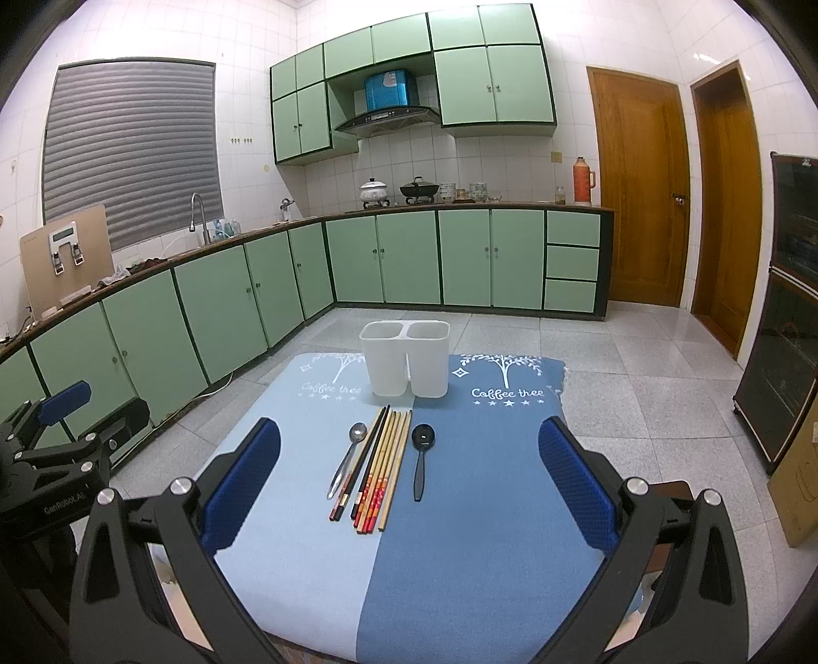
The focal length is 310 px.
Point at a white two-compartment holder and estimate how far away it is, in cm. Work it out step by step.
Pixel: (393, 344)
Endpoints: (365, 359), (448, 359)
Apparent size = 448 − 365 = 83 px
Physical size ≈ 14.4 cm
Depth = focal length × physical size ÷ apparent size = 310 × 14.4 ÷ 83 = 53.8 cm
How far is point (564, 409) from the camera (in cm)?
120.8
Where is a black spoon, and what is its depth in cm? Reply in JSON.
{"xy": [422, 434], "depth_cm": 46.1}
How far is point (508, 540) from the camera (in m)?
0.290
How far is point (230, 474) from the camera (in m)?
0.074
